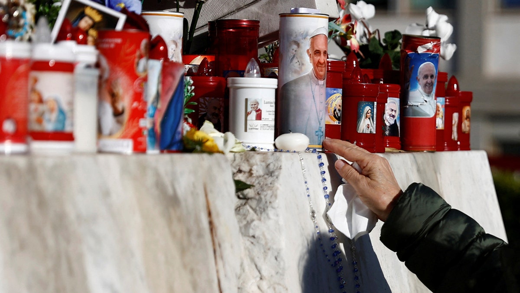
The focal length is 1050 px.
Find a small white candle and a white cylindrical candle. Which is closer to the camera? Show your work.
Small white candle: pixel (292, 142), depth ≈ 180.6 cm
White cylindrical candle: pixel (86, 109), depth ≈ 142.6 cm
Compare the depths: 142.6 < 180.6
Answer: white cylindrical candle
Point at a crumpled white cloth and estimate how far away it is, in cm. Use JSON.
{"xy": [350, 212], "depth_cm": 182.4}
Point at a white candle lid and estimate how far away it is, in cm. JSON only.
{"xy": [252, 82], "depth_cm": 179.1}
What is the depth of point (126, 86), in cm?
145.8
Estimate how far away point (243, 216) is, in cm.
170.7
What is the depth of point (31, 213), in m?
1.298
